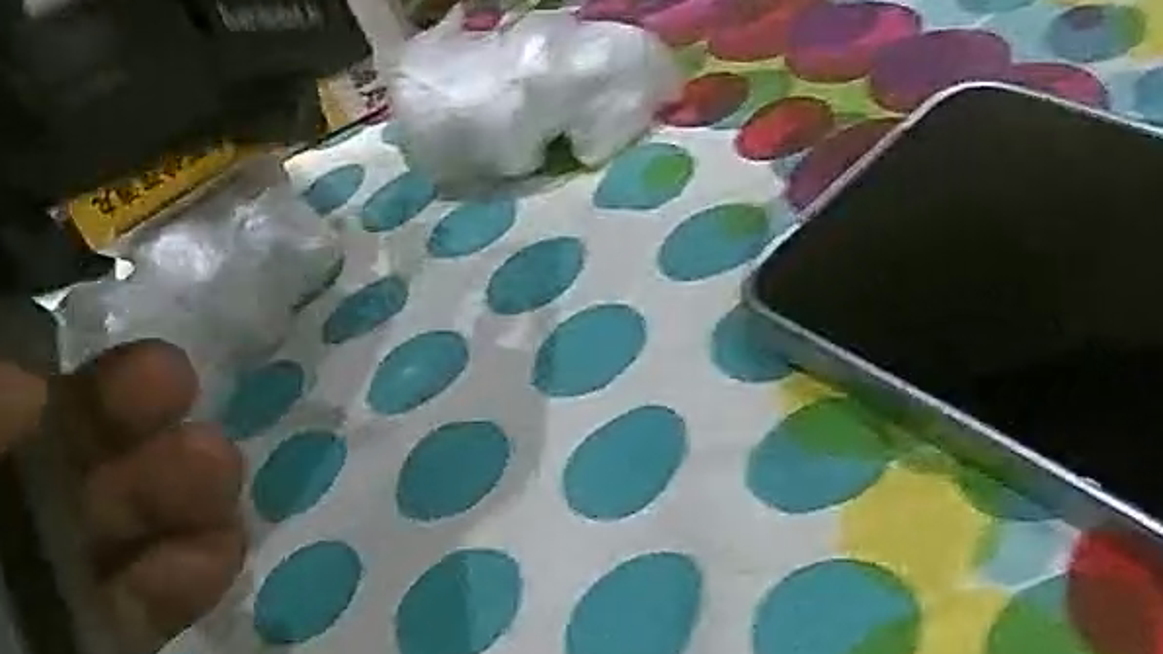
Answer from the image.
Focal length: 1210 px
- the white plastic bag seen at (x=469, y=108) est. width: 3.6 centimetres
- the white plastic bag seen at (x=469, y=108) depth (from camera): 28.6 centimetres
